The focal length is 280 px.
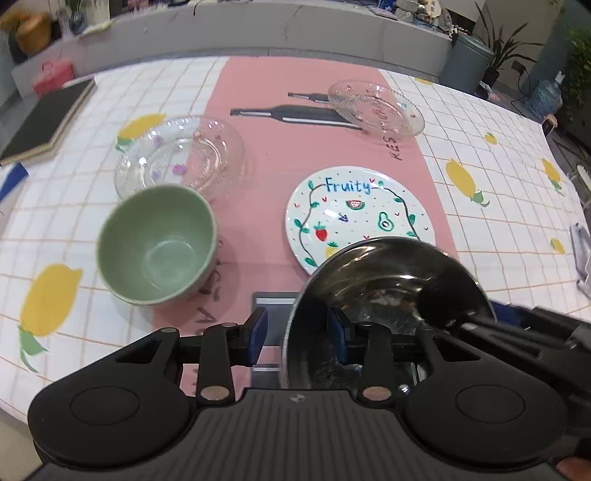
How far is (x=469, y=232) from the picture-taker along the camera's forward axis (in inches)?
10.79

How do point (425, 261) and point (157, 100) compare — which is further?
point (157, 100)

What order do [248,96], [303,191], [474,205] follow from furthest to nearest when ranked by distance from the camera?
1. [248,96]
2. [474,205]
3. [303,191]

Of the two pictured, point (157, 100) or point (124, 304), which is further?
point (157, 100)

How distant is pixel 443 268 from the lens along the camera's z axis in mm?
150

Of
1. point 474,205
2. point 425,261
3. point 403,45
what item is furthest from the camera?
point 403,45

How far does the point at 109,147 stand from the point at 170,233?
19.1cm

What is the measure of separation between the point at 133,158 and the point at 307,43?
4.725ft

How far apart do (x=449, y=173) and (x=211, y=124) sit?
0.313 metres

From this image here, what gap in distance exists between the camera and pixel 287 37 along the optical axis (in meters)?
1.206

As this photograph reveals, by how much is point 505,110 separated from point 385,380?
746 mm

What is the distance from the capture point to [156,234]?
0.213m

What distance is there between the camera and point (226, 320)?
0.673 feet

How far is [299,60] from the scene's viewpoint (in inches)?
16.68

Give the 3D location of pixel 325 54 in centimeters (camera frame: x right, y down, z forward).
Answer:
(16.6, -108.7, 129.0)

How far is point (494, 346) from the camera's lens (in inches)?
3.40

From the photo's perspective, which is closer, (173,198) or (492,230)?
(173,198)

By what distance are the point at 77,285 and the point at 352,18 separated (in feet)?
5.364

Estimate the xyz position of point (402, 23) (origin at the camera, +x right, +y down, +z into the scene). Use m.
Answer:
(0.595, -1.252, 1.085)

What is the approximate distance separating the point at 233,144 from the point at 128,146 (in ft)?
0.456

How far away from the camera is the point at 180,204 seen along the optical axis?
203 millimetres

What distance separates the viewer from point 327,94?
1.203 feet

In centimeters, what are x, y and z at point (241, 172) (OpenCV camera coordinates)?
(-5.7, -7.7, 27.5)
